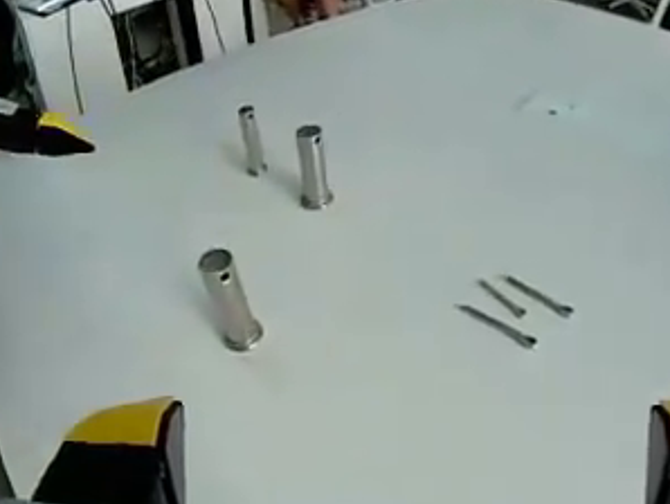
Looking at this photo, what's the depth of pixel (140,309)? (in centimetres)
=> 31.1 centimetres.
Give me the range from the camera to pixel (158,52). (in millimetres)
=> 2572 millimetres.
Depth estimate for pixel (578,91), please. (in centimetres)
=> 51.5 centimetres.
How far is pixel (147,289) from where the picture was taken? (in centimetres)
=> 32.5 centimetres.
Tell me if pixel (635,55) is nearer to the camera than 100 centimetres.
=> Yes.
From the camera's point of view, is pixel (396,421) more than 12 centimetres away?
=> Yes.
